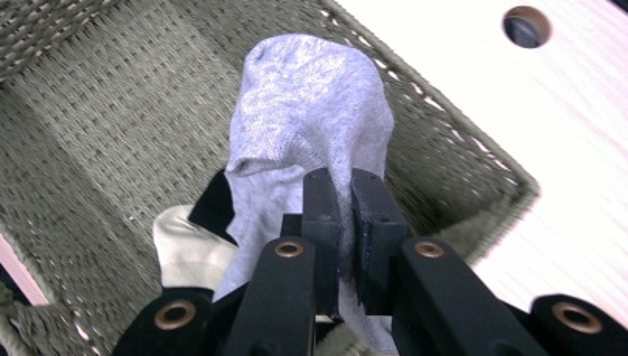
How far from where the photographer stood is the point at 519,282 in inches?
11.45

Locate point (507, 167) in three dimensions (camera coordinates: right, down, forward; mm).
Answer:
(110, -6, 192)

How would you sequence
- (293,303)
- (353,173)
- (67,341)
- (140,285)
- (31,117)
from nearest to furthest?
(293,303), (353,173), (67,341), (140,285), (31,117)

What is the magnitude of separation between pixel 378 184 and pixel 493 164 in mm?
132

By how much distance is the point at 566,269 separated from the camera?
0.964 feet

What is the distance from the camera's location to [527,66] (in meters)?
0.332

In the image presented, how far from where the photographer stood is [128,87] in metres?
0.317

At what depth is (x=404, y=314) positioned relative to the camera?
7.5 cm

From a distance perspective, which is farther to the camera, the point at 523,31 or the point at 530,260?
the point at 523,31

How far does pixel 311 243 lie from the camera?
0.246ft

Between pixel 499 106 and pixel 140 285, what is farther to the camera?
pixel 499 106

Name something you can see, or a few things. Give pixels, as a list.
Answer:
- grey sock (307,115)

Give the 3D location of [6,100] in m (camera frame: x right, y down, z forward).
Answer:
(-0.290, -0.074, 0.312)

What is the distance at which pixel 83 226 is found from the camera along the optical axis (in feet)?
0.949

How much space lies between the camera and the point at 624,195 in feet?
1.011

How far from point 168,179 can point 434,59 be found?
27.6 cm

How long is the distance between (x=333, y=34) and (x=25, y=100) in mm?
298

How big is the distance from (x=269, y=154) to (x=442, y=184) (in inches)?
6.89
